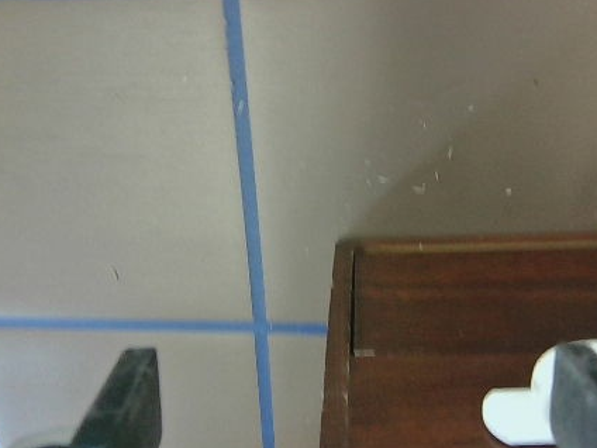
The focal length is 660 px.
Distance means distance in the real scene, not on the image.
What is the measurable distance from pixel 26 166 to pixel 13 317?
13.0cm

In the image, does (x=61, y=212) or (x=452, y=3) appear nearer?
(x=452, y=3)

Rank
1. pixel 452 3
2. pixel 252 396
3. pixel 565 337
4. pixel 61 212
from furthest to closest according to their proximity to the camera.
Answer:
pixel 252 396
pixel 61 212
pixel 452 3
pixel 565 337

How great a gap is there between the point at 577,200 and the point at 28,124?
0.355 m

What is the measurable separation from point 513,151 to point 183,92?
8.12 inches

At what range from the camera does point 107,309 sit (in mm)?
491

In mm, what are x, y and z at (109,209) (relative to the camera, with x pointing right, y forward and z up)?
(-129, 450, 10)

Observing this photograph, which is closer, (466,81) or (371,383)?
(371,383)

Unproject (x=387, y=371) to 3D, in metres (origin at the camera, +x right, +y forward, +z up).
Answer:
(0.043, 0.322, -0.071)

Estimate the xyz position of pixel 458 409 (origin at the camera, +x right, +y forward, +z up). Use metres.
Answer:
(0.071, 0.296, -0.082)

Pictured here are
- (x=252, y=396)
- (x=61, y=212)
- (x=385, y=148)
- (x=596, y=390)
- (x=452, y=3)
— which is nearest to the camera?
(x=596, y=390)

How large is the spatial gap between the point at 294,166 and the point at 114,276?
159mm

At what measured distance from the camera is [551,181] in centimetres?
40.8

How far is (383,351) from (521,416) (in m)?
0.078

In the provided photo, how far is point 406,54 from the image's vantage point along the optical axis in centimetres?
38.0

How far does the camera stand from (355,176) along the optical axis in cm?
42.0

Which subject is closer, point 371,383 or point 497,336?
point 371,383

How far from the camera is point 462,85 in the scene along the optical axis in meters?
0.385

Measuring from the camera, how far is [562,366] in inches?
5.43

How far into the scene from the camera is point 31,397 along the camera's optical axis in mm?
542

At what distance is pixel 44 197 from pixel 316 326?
0.686 feet

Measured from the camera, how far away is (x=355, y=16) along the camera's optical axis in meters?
0.373

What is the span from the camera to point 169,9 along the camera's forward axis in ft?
1.252
